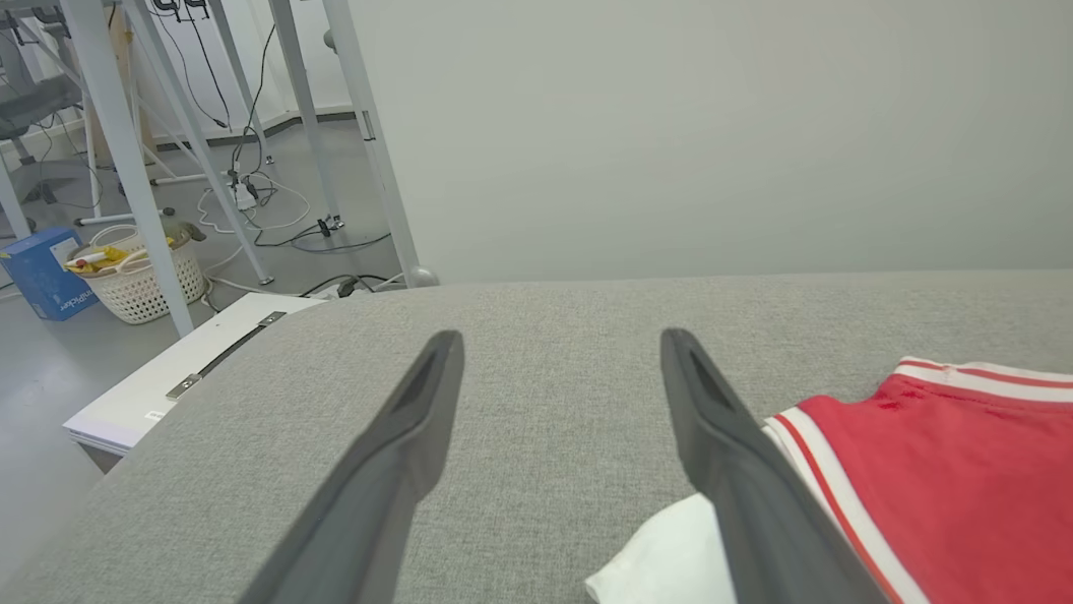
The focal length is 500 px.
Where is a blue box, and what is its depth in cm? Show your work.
Position in the image: (57, 292)
Edges: (32, 235), (71, 314)
Size in the image = √((71 - 32)² + (314 - 235)²) = 88 px
Real size ≈ 21.1 cm
Depth = focal length × real size / size in the image = 500 × 21.1 / 88 = 119.9 cm
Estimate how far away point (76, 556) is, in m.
0.235
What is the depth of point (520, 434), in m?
0.253
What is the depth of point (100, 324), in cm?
119.7
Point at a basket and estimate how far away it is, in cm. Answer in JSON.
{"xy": [124, 285], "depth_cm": 109.4}
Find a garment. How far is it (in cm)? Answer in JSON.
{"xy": [996, 478], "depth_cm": 19.1}
